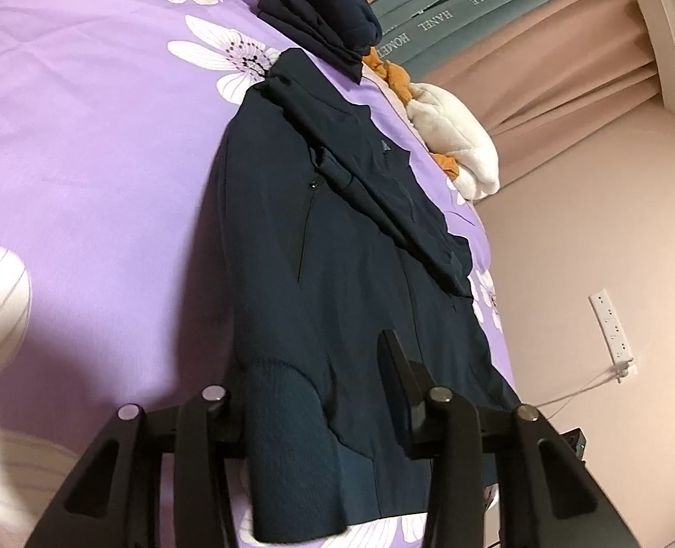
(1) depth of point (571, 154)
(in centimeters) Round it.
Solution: 127 cm or so.
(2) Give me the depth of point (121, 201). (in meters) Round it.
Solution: I'd say 0.12 m.
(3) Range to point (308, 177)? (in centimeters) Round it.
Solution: Point (308, 177) sits about 28 cm away.
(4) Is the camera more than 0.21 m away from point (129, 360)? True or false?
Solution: False
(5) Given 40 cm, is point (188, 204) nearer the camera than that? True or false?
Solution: True
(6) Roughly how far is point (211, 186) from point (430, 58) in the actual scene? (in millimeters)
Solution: I'd say 1437 mm.
